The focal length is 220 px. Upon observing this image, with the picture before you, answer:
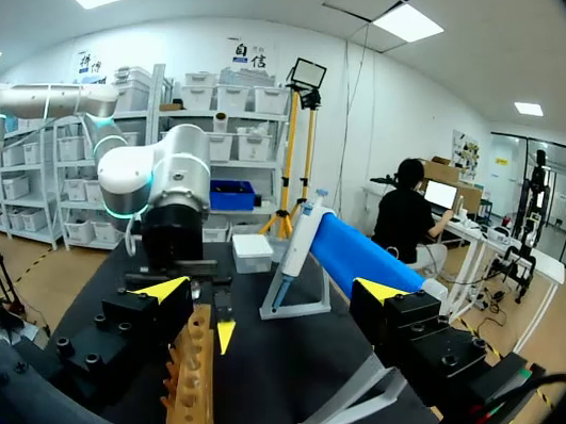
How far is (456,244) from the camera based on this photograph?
2.773 meters

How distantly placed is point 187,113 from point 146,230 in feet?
5.693

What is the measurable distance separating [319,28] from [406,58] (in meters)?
1.350

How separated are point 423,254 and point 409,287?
60.57 inches

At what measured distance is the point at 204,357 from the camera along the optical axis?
0.821 ft

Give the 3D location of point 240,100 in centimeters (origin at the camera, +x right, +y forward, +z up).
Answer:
(-35.4, 171.0, 93.8)

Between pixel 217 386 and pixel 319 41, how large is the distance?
302.0 centimetres

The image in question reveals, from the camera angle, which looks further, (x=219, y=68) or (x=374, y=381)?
(x=219, y=68)

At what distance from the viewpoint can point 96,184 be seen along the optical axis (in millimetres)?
1519

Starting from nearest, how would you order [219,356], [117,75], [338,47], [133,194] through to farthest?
1. [133,194]
2. [219,356]
3. [117,75]
4. [338,47]

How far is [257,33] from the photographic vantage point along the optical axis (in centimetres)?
192.4

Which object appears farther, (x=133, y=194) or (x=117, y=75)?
(x=117, y=75)

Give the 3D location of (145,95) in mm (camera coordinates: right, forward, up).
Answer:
(-1289, 1618, 1091)

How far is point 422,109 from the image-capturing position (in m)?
2.749

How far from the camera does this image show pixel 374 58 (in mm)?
2336

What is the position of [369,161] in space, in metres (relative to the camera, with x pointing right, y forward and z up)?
(1.137, 2.748, 0.652)

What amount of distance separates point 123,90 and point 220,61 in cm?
108.0

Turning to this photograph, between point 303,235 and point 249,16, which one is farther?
point 249,16

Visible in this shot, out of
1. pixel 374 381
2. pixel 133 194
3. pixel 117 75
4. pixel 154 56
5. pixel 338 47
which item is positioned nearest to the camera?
pixel 374 381

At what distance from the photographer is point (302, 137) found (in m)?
2.386

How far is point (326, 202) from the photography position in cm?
275.0

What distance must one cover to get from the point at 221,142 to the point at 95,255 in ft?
5.723

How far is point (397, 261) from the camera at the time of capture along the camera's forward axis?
19.9 centimetres
